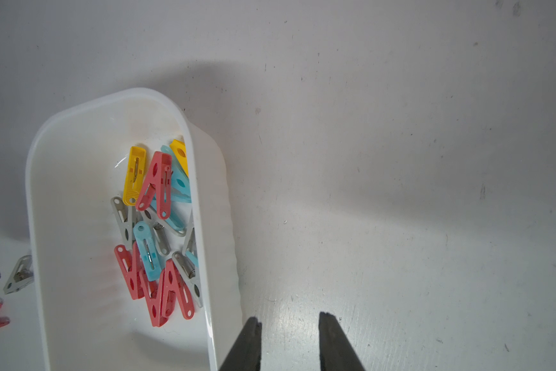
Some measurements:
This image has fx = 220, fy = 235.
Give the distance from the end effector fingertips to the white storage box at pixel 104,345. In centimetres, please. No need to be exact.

roughly 21 cm

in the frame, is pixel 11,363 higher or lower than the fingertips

In the frame, pixel 11,363 appears lower than the fingertips.

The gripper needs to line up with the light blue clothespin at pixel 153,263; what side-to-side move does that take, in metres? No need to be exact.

Should be 0.11 m to the left.

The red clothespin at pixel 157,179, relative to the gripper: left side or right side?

My answer: left.

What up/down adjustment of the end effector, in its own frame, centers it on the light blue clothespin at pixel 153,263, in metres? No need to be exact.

Move 0.06 m down.

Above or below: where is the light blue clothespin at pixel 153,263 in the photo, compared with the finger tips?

The light blue clothespin at pixel 153,263 appears above the finger tips in the photo.

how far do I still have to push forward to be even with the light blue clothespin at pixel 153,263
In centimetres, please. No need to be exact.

The light blue clothespin at pixel 153,263: 9 cm.

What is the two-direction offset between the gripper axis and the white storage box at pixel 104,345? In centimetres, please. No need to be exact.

It's 16 cm to the left and 12 cm down.

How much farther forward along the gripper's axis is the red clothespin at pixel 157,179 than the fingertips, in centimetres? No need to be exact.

Close to 12 cm.

